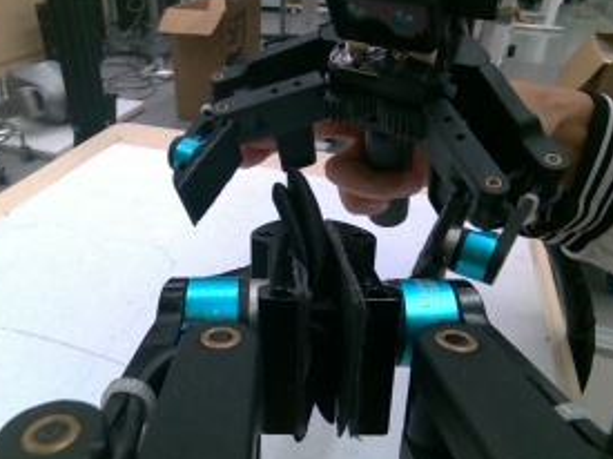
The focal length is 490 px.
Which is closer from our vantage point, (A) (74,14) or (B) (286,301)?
(B) (286,301)

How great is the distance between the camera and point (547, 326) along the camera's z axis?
1.281 ft

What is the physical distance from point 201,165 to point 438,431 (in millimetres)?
139

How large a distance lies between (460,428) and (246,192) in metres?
0.485

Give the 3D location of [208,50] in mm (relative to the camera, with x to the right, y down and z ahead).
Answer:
(-453, -822, 2194)

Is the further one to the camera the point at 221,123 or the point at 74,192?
the point at 74,192

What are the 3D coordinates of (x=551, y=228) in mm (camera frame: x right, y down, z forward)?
(134, 0, 279)

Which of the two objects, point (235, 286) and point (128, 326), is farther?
point (128, 326)

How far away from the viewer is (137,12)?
330.1 cm

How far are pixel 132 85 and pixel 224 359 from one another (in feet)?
10.282

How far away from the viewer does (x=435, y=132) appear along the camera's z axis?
184 mm

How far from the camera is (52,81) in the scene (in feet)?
6.814

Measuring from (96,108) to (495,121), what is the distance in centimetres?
145.2

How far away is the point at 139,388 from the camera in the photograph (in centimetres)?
6.6

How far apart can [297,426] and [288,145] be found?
0.154 m

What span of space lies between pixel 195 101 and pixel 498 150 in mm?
2349

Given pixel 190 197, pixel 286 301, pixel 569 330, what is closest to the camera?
pixel 286 301

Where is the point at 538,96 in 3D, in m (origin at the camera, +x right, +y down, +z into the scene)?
(0.111, -0.064, 0.246)

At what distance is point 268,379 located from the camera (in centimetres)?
8.5

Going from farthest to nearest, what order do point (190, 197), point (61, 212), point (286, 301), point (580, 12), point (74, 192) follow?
point (580, 12), point (74, 192), point (61, 212), point (190, 197), point (286, 301)

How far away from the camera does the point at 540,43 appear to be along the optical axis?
11.534 feet

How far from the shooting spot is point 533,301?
41.6 cm

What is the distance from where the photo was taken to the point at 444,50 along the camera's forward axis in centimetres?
19.5
